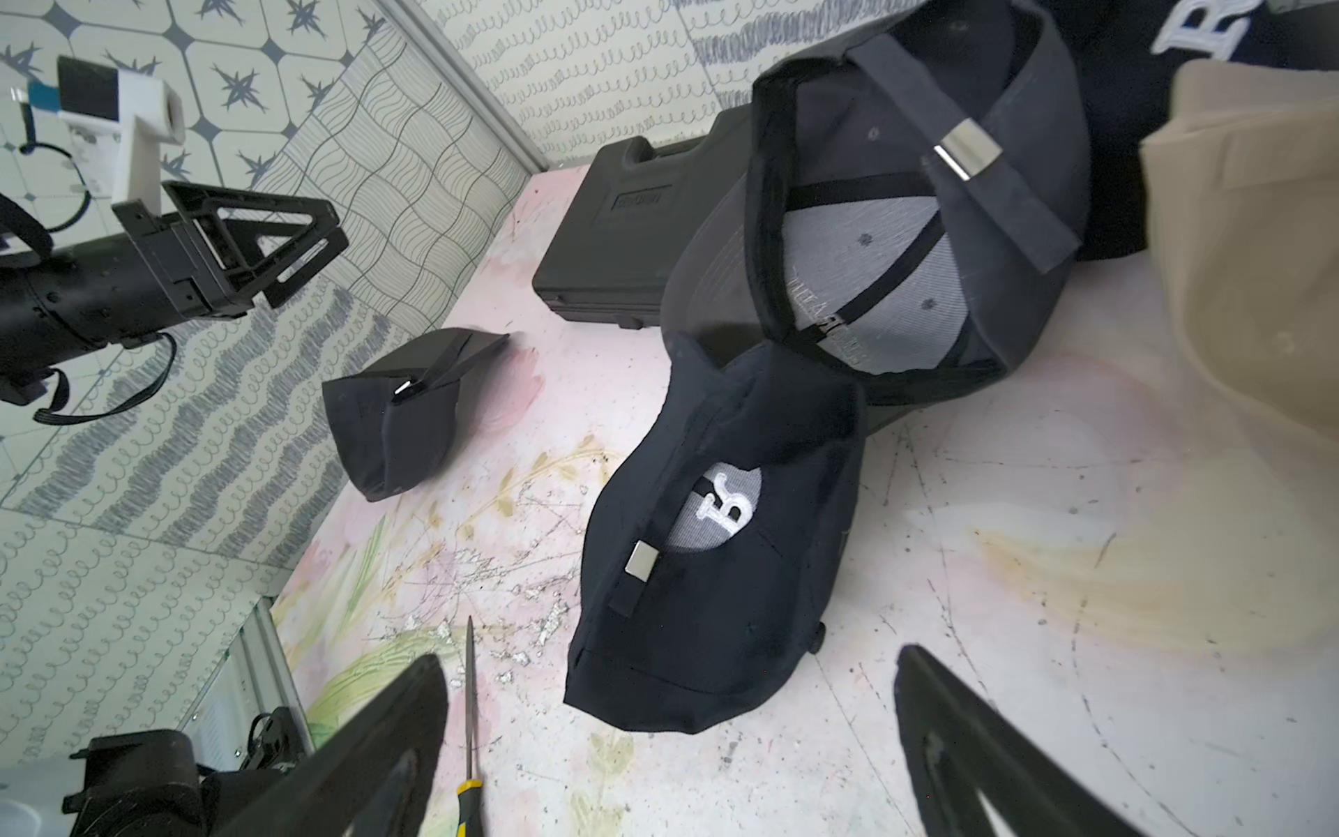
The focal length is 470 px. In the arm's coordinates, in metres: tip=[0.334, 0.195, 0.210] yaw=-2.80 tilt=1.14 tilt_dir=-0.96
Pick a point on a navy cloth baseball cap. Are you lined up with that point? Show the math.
Navy cloth baseball cap: at (725, 623)
Where the gripper would land, going straight down: (859, 726)
Gap right in the picture ≈ -0.067 m
Gap up in the picture ≈ 0.049 m
Picture right, in the arm's axes = (cos(yaw), sin(yaw)) = (cos(-2.80), sin(-2.80)) = (-0.942, -0.335)
Picture up, in the arm's axes = (-sin(yaw), cos(yaw)) = (0.335, -0.942)
Move = gap right × picture right + gap up × picture up = -0.067 × (-0.942, -0.335) + 0.049 × (0.335, -0.942) = (0.080, -0.024) m
New position = tip + move = (0.334, 0.195) + (0.080, -0.024) = (0.414, 0.171) m
Length of the move = √(0.080² + (-0.024)²) = 0.084 m
Lined up (within 0.02 m)? 0.084 ≥ 0.02, so no
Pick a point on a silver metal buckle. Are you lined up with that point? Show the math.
Silver metal buckle: at (643, 560)
Where the gripper would land, going straight down: (859, 726)
Gap right in the picture ≈ -0.110 m
Gap up in the picture ≈ 0.085 m
Picture right, in the arm's axes = (cos(yaw), sin(yaw)) = (cos(-2.80), sin(-2.80)) = (-0.942, -0.335)
Picture up, in the arm's axes = (-sin(yaw), cos(yaw)) = (0.335, -0.942)
Move = gap right × picture right + gap up × picture up = -0.110 × (-0.942, -0.335) + 0.085 × (0.335, -0.942) = (0.132, -0.043) m
New position = tip + move = (0.334, 0.195) + (0.132, -0.043) = (0.466, 0.152) m
Length of the move = √(0.132² + (-0.043)²) = 0.139 m
Lined up (within 0.02 m)? 0.139 ≥ 0.02, so no
